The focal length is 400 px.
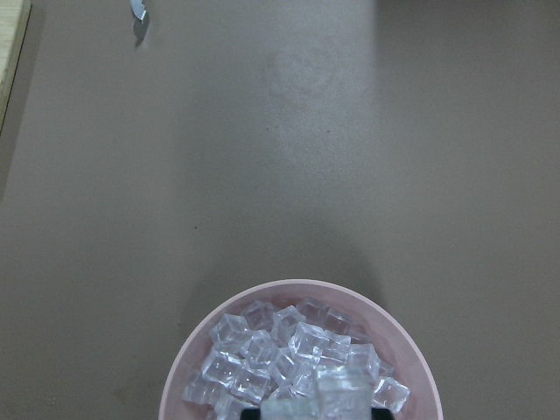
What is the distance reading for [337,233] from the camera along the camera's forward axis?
410 millimetres

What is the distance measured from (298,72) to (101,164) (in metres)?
0.238

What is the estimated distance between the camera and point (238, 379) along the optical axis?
31.2cm

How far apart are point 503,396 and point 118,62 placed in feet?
1.725

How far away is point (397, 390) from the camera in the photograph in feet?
1.039

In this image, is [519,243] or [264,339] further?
[519,243]

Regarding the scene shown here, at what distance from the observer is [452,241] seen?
405 mm

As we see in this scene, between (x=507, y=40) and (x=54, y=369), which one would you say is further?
(x=507, y=40)

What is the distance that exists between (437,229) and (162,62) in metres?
0.352

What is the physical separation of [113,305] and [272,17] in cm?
36.1

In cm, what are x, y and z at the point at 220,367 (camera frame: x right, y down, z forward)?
(-4.6, 12.2, 31.2)

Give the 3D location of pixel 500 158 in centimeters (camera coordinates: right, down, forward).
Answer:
(23.0, -5.2, 42.3)

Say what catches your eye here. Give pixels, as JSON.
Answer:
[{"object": "clear cube", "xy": [336, 394]}]

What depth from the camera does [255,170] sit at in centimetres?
42.8

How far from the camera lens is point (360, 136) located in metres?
0.433

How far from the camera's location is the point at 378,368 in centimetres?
32.5

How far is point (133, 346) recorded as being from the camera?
1.277ft
